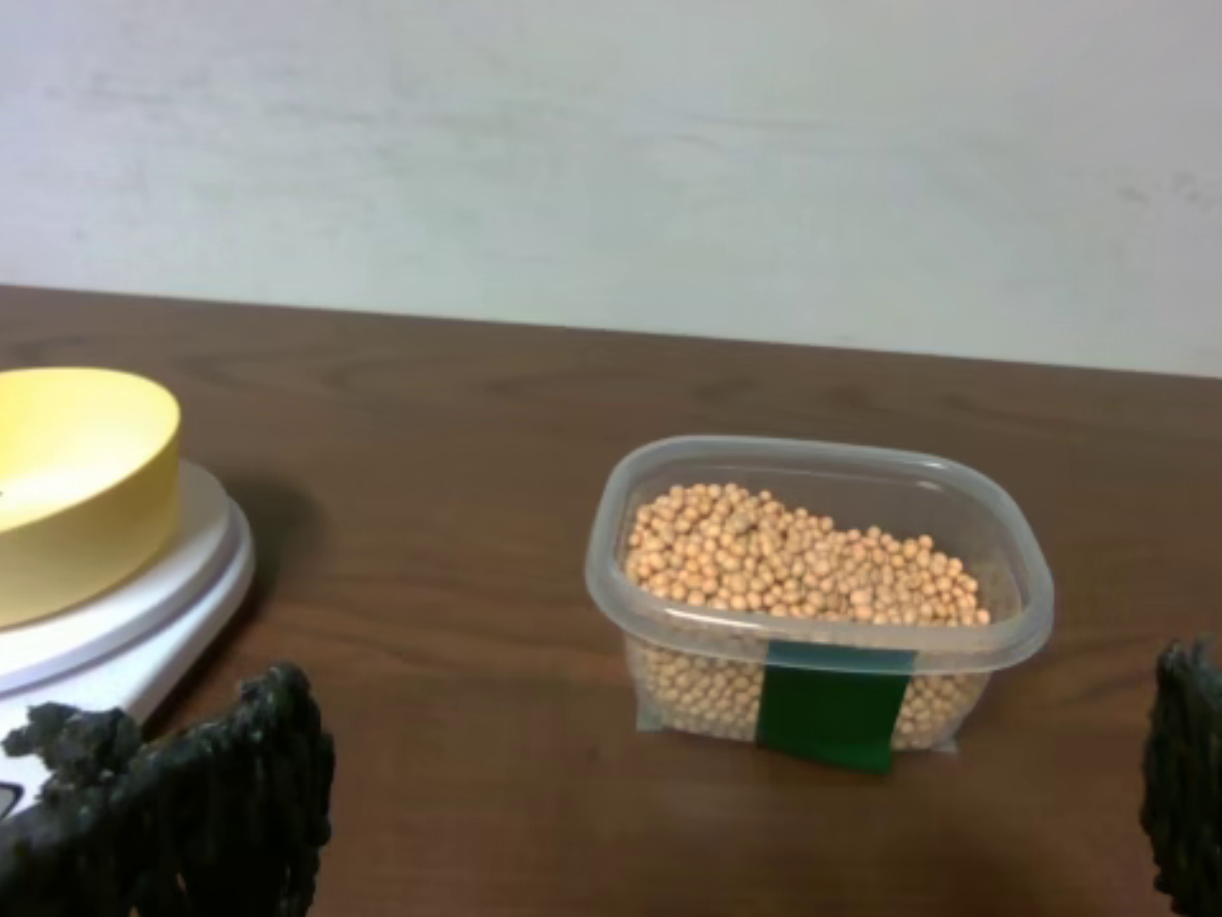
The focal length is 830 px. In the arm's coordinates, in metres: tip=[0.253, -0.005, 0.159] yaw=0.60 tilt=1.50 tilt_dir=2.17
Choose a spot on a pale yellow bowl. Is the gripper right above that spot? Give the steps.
Pale yellow bowl: at (47, 444)
Going straight down, the gripper lands: below the picture
Error right in the picture ≈ -0.268 m
Error up in the picture ≈ 0.222 m
Picture right, in the arm's axes = (cos(yaw), sin(yaw)) = (cos(0.60), sin(0.60)) = (0.825, 0.565)
Picture up, in the arm's axes = (-sin(yaw), cos(yaw)) = (-0.565, 0.825)
Move = error right × picture right + error up × picture up = -0.268 × (0.825, 0.565) + 0.222 × (-0.565, 0.825) = (-0.347, 0.032) m
Goal = tip + move = (0.253, -0.005) + (-0.347, 0.032) = (-0.094, 0.027) m
Length of the move = √((-0.347)² + 0.032²) = 0.348 m
Lined up (within 0.02 m)? 0.348 ≥ 0.02, so no
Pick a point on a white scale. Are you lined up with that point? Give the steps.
White scale: at (98, 658)
Going straight down, the gripper lands: below the picture
Error right in the picture ≈ -0.206 m
Error up in the picture ≈ 0.142 m
Picture right, in the arm's axes = (cos(yaw), sin(yaw)) = (cos(0.60), sin(0.60)) = (0.825, 0.565)
Picture up, in the arm's axes = (-sin(yaw), cos(yaw)) = (-0.565, 0.825)
Move = error right × picture right + error up × picture up = -0.206 × (0.825, 0.565) + 0.142 × (-0.565, 0.825) = (-0.250, 0.001) m
Goal = tip + move = (0.253, -0.005) + (-0.250, 0.001) = (0.003, -0.004) m
Length of the move = √((-0.250)² + 0.001²) = 0.250 m
Lined up (within 0.02 m)? 0.250 ≥ 0.02, so no
